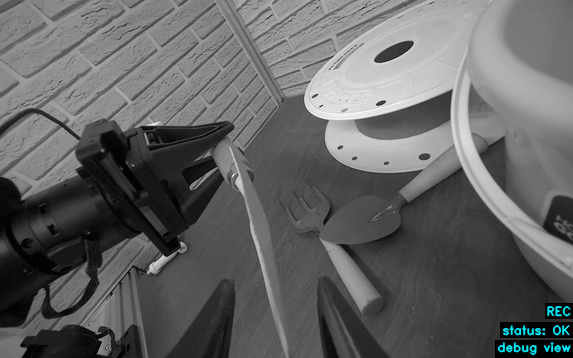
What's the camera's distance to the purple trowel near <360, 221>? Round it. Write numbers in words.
ten inches

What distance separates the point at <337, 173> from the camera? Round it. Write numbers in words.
fourteen inches

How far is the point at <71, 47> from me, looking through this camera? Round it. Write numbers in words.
eighteen inches

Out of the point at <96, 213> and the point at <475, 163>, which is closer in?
the point at <475, 163>

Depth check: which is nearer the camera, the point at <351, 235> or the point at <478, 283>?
the point at <478, 283>

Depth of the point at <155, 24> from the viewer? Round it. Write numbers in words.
twenty-two inches

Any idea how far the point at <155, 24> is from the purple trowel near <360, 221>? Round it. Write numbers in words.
twenty-seven inches

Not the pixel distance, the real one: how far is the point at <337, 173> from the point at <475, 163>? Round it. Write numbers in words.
nine inches

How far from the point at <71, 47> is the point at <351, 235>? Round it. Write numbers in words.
twenty-seven inches

